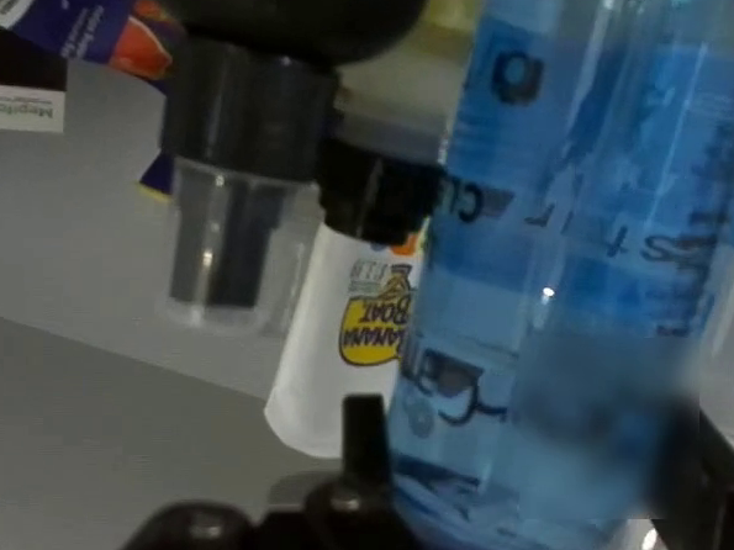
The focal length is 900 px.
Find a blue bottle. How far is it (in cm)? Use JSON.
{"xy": [627, 61], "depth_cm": 12.5}
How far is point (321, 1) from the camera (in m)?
0.126
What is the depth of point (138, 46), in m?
0.254
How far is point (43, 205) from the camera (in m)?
0.428
